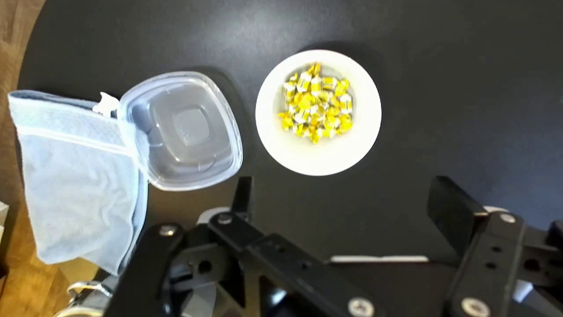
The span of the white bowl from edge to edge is 160 mm.
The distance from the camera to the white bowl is 457 mm.
